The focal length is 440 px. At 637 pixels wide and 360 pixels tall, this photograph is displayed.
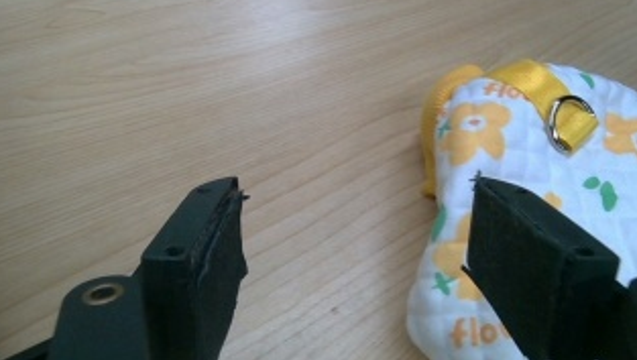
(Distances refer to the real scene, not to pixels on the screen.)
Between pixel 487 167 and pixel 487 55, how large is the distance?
15.4cm

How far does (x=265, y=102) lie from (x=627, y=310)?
192 millimetres

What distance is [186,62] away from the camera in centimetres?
24.1

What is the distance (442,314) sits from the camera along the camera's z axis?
141 mm

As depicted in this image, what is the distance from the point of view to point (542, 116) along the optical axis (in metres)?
0.169

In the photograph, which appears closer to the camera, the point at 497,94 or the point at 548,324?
the point at 548,324

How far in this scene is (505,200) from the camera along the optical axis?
0.087 m

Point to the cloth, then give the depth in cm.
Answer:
(631, 175), 17.0 cm

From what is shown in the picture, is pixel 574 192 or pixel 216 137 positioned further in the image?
pixel 216 137

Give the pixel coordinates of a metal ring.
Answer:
[566,133]

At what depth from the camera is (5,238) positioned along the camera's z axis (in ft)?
0.559

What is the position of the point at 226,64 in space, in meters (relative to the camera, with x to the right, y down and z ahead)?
(-0.051, -0.064, 0.245)

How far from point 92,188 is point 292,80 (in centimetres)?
11.5

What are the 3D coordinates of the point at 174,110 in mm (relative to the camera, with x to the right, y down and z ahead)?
(-73, -35, 220)

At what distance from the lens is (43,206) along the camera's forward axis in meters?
0.181

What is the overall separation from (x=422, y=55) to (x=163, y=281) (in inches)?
9.41

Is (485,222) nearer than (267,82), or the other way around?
(485,222)

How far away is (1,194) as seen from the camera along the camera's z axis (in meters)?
0.181

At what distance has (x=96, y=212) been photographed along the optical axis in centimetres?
18.2
